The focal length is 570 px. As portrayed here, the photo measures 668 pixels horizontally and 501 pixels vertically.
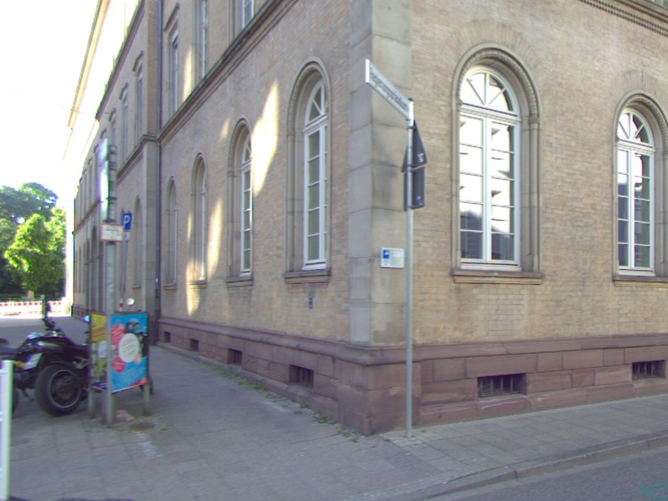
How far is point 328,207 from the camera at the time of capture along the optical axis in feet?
24.3

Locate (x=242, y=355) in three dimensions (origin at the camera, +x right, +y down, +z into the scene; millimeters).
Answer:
(-1548, 1741, 10025)

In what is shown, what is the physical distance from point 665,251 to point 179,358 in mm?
9568

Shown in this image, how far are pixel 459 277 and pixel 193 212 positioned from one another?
28.6 ft

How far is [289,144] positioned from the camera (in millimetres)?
8832

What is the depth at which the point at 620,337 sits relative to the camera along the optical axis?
8.25 metres

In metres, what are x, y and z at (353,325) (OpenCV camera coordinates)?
(0.23, 0.82, 6.51)

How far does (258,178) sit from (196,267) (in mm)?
5059

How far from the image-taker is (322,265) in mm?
7503

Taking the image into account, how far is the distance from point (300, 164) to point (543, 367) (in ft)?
14.8

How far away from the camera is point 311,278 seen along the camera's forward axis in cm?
774

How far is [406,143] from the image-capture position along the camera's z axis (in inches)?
250

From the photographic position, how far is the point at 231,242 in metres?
11.4

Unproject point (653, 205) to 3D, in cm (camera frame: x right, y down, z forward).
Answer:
(530, -74, 905)

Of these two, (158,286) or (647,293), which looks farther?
(158,286)

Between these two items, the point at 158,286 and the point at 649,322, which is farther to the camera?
the point at 158,286

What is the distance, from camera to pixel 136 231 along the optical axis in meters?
19.9

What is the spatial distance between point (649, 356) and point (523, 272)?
127 inches

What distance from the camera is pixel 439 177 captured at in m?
6.95

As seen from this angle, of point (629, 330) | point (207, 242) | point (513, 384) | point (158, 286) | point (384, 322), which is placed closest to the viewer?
point (384, 322)

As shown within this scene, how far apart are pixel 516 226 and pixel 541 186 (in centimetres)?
62

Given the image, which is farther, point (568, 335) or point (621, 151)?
point (621, 151)

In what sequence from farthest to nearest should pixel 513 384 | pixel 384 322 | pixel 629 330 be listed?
pixel 629 330
pixel 513 384
pixel 384 322
